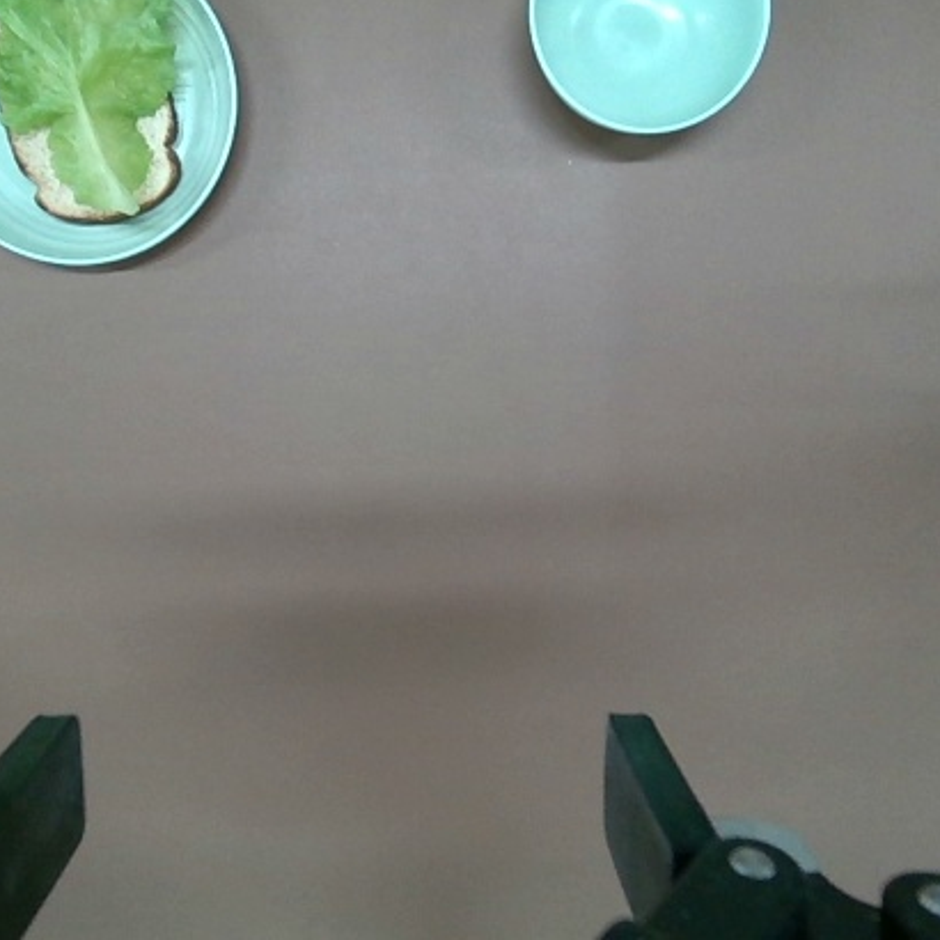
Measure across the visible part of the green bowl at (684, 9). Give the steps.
True span ≈ 13.6 cm
Endpoints: (530, 9), (769, 9)
Span in the image = 769 − 530 = 239 px
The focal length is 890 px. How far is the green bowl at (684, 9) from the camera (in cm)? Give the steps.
Distance = focal length × true span ÷ span in the image = 890 × 13.6 ÷ 239 = 50.6 cm
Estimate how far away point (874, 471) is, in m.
0.567
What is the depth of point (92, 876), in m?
0.604
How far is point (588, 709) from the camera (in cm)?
58.4
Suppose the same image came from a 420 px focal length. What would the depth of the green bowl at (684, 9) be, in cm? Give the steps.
Distance = focal length × true span ÷ span in the image = 420 × 13.6 ÷ 239 = 23.9 cm
